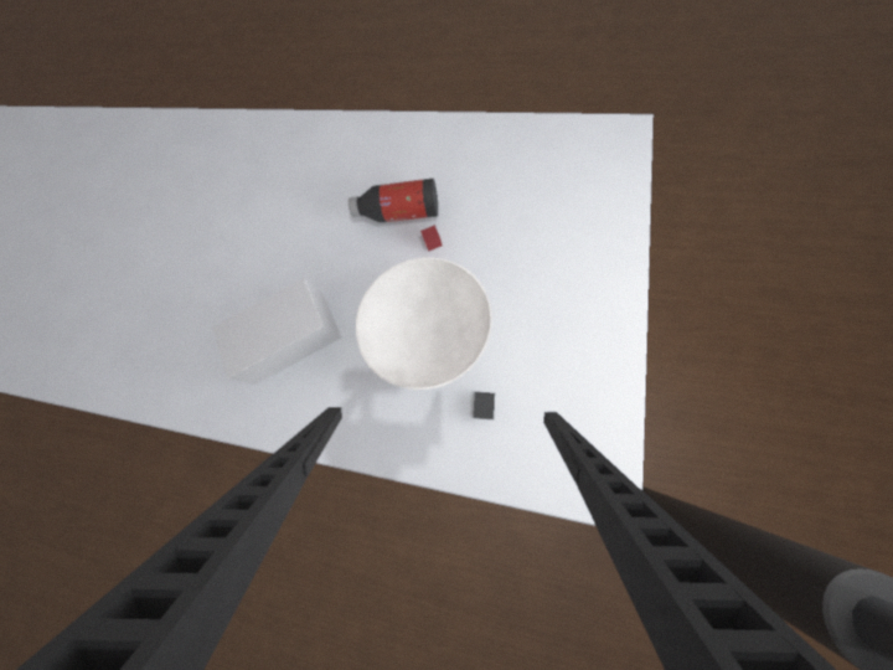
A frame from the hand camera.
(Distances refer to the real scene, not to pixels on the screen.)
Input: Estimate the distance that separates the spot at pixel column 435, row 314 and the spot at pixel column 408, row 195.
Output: 6.9 inches
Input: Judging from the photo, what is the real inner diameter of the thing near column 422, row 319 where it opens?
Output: 6.7 inches
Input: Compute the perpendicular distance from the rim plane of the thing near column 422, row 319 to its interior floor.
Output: 2.2 inches
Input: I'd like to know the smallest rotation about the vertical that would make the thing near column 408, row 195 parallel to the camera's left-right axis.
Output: 2°
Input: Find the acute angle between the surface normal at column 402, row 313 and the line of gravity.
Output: 38°
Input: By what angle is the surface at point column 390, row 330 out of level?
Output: 41°
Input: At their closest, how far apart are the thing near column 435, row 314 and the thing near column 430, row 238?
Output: 2.0 inches
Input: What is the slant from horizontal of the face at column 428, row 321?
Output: 0°
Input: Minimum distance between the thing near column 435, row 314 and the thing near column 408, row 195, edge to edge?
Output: 3.7 inches
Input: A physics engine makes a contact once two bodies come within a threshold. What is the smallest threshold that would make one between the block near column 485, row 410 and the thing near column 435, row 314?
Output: 1.3 inches
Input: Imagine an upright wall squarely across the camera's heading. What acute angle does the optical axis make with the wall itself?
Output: 18°
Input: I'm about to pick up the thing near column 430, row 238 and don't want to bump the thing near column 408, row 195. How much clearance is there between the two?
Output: 0.7 inches
